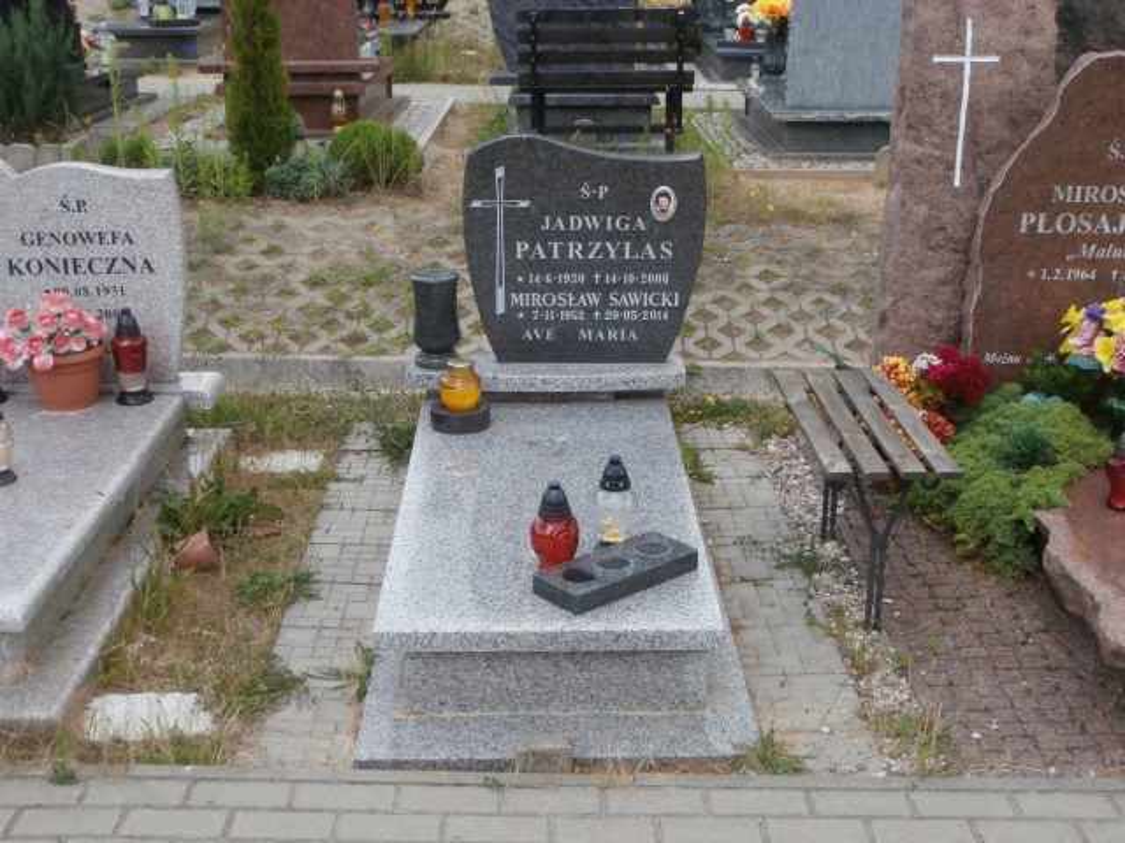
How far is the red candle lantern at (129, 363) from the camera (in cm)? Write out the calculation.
Opposite edges: (125, 307), (135, 406)
Actual size ~ 29.8 cm
Apparent size = sqrt((135 - 125)**2 + (406 - 307)**2) = 100 px
Focal length ~ 1530 px
Depth = focal length * actual size / apparent size = 1530 * 29.8 / 100 = 455.9 cm
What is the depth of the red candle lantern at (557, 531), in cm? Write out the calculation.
Opposite edges: (546, 486), (570, 561)
Actual size ~ 17.5 cm
Apparent size = sqrt((570 - 546)**2 + (561 - 486)**2) = 79 px
Depth = focal length * actual size / apparent size = 1530 * 17.5 / 79 = 338.9 cm
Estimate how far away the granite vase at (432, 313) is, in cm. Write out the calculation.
Opposite edges: (435, 268), (436, 370)
Actual size ~ 30.0 cm
Apparent size = sqrt((436 - 435)**2 + (370 - 268)**2) = 102 px
Depth = focal length * actual size / apparent size = 1530 * 30.0 / 102 = 450.0 cm
